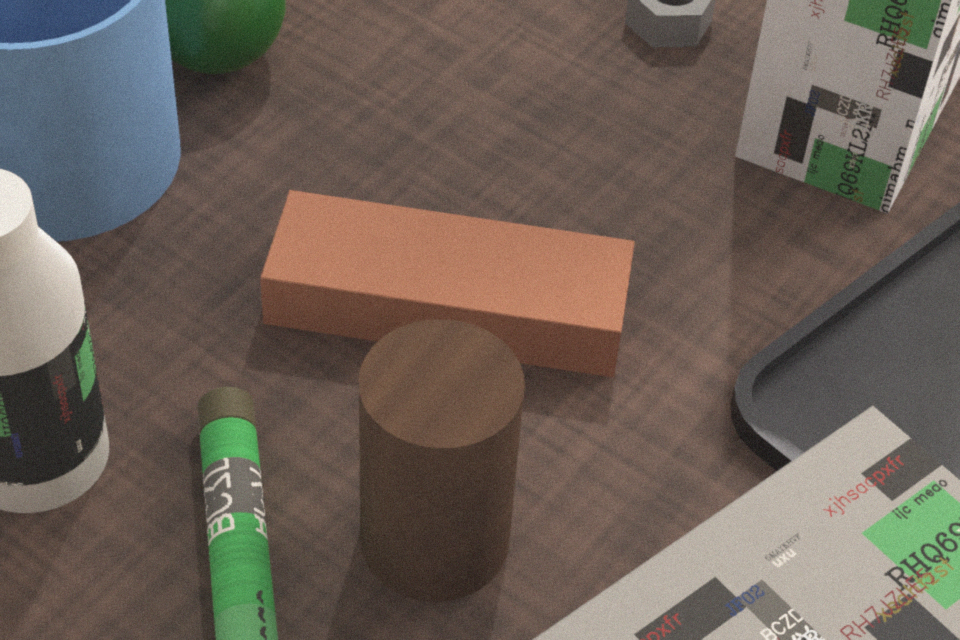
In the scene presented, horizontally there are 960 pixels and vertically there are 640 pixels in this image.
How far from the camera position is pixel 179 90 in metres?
0.73

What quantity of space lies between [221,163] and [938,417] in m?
0.28

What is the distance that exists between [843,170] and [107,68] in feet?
0.90

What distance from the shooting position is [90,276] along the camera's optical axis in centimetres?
66.0

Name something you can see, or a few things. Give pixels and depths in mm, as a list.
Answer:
- block [447,277]: 634 mm

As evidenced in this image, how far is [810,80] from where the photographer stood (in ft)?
2.21

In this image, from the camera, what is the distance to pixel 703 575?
0.51 metres

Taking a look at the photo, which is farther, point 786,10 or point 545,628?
point 786,10

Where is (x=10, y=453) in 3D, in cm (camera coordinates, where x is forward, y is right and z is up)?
(56.8, -14.5, -4.1)

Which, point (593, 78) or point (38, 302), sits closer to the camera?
point (38, 302)

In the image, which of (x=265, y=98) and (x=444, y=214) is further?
(x=265, y=98)

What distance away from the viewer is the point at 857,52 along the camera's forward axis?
65.4 centimetres

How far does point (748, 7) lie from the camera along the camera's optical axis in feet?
2.55

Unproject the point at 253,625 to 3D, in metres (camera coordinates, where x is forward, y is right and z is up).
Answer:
(0.547, -0.068, -0.091)

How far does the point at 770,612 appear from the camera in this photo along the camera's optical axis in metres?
0.50

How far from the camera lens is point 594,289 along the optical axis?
63.3 centimetres

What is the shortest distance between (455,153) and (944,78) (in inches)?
7.43
